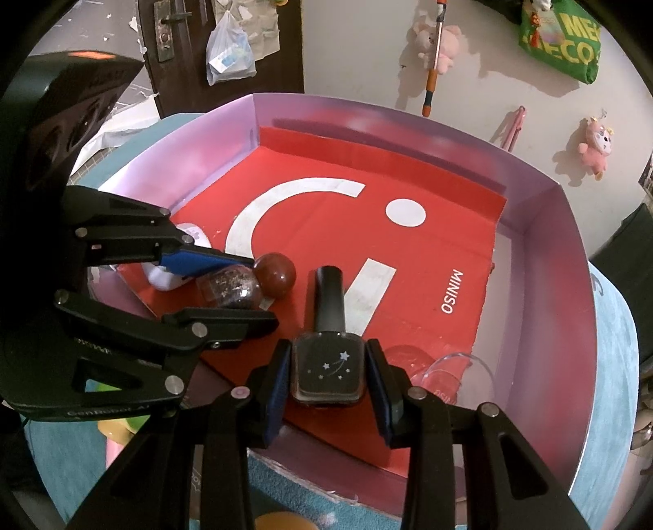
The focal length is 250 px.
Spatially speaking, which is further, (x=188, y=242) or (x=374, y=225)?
(x=374, y=225)

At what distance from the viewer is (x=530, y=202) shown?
0.151 m

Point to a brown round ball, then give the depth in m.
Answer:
(274,275), 0.132 m

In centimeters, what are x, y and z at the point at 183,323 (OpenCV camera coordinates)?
(-5.9, 1.7, 9.1)

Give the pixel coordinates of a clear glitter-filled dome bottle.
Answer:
(231, 290)

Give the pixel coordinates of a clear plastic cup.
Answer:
(453,375)

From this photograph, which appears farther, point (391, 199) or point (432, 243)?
point (391, 199)

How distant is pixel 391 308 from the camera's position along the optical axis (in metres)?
0.143

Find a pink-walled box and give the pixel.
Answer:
[543, 261]

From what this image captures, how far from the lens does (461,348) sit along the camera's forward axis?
0.414 ft

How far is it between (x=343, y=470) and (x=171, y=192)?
248 millimetres

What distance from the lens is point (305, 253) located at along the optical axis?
167mm

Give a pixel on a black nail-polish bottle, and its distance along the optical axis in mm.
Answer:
(329,371), 102 mm

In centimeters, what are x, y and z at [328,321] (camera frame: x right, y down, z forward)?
(0.1, 1.9, 12.3)

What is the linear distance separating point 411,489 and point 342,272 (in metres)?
0.118

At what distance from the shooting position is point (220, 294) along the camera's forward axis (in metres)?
0.117

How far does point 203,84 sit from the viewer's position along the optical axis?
60.9 cm

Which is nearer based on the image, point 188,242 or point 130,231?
point 130,231

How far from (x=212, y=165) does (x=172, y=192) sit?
51 mm

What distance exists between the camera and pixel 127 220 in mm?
101

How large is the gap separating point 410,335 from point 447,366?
28 mm

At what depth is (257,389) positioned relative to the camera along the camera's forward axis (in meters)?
0.083
